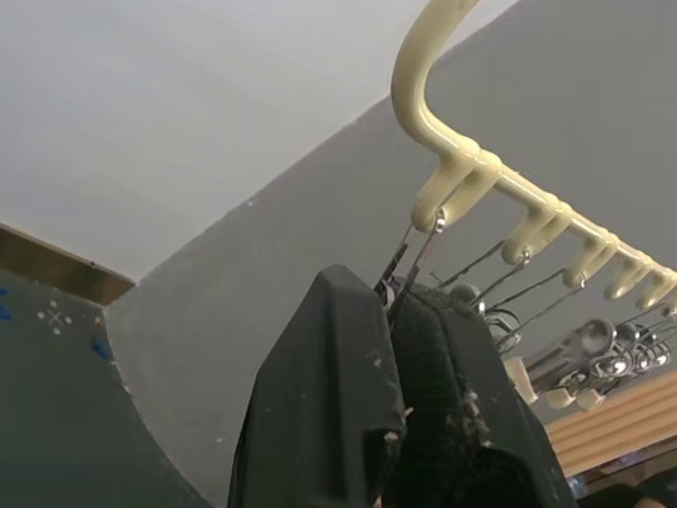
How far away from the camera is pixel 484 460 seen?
0.063m

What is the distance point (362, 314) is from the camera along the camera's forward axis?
76 millimetres

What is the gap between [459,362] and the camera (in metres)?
0.072

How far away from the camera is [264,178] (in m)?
1.077

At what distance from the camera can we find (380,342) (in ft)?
0.236

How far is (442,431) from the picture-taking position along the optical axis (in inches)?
2.63

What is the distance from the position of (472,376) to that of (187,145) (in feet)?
3.097

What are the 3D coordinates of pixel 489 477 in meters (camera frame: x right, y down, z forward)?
(0.016, 0.024, 0.063)

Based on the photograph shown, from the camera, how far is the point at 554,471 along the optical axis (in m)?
0.064

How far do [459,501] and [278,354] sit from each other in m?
0.028

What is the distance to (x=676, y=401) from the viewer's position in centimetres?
45.9

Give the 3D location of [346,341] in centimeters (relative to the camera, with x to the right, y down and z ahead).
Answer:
(0.1, 1.0, 7.1)

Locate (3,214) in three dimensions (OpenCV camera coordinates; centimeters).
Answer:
(-53.5, -6.3, 93.0)

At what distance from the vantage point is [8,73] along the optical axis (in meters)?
0.767
